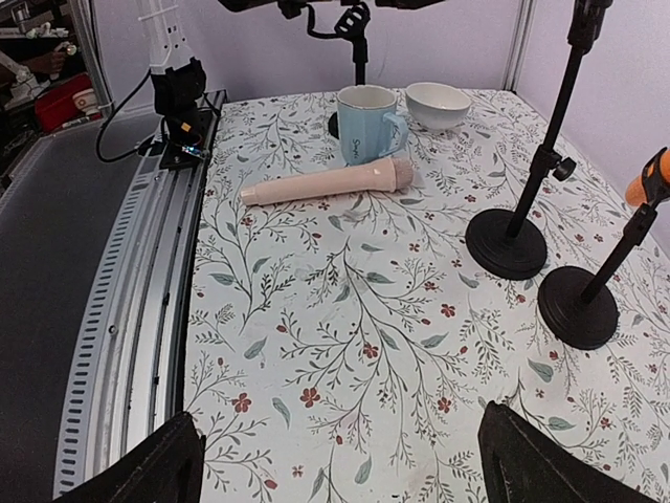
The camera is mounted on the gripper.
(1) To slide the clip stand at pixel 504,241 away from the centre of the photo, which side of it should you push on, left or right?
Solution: left
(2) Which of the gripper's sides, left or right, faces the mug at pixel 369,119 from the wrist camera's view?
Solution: right
